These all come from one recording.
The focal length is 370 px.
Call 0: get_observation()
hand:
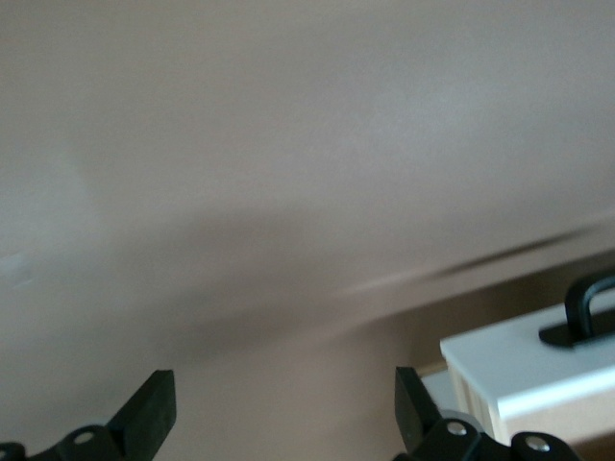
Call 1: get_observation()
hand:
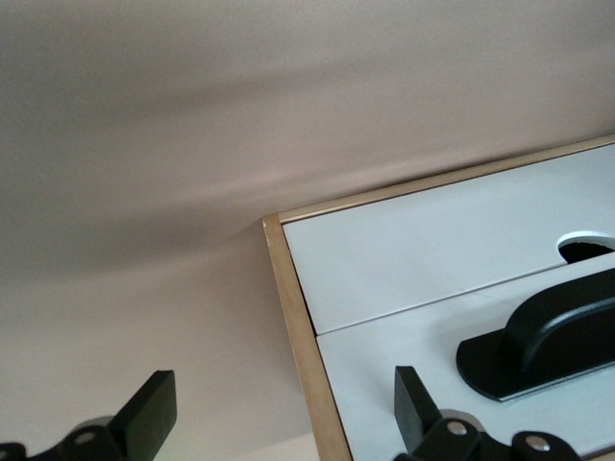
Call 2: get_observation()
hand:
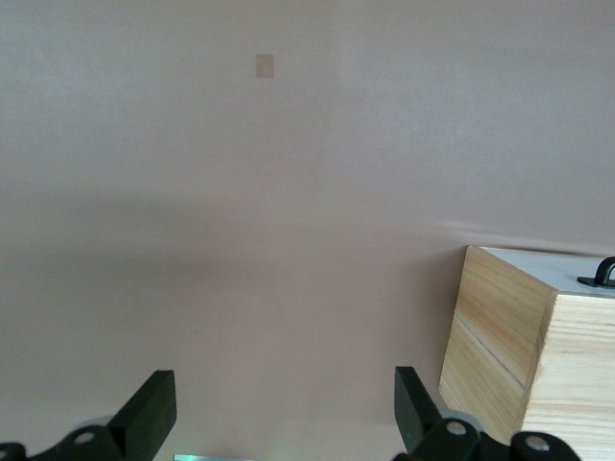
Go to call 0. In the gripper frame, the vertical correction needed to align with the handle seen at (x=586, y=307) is 1.3 cm up.
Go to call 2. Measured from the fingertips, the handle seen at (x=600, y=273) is 42.9 cm away.
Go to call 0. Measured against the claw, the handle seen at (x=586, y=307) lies right.
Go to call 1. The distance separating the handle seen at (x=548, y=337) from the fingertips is 11.8 cm.
